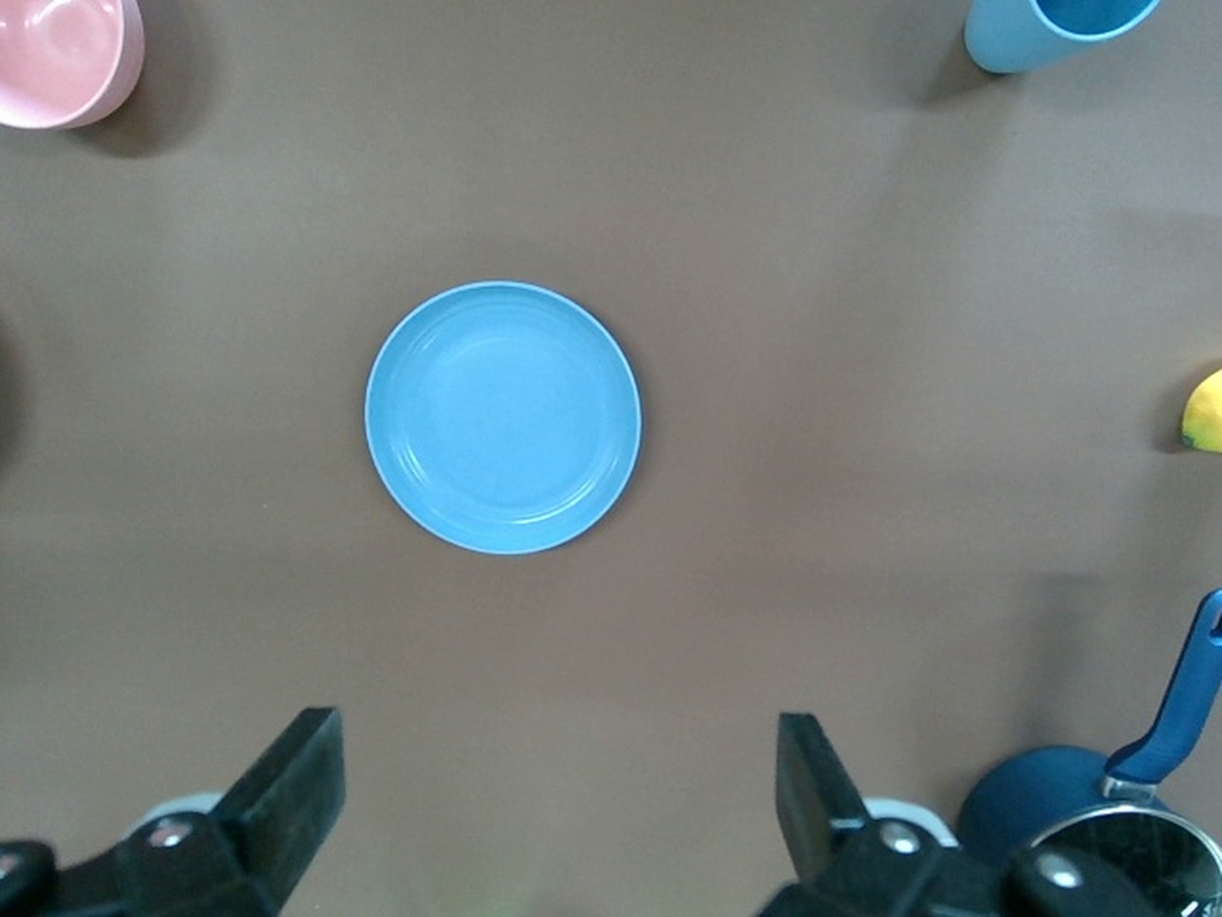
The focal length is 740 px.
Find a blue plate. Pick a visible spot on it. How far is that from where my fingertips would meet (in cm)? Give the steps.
Where the fingertips would meet: pixel (567, 730), depth ~ 16.4 cm
Blue plate: pixel (506, 419), depth ~ 55.2 cm
Forward = object depth - fingertip depth = 55.2 - 16.4 = 38.8 cm
Right of the fingertips ~ -7.0 cm
Down from the fingertips ~ -9.1 cm
Straight-line distance = sqrt(forward**2 + right**2 + down**2) = sqrt(38.8**2 + (-7.0)**2 + (-9.1)**2) = 40.5 cm
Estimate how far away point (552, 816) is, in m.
0.626
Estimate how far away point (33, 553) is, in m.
0.588
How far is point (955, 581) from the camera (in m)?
0.573
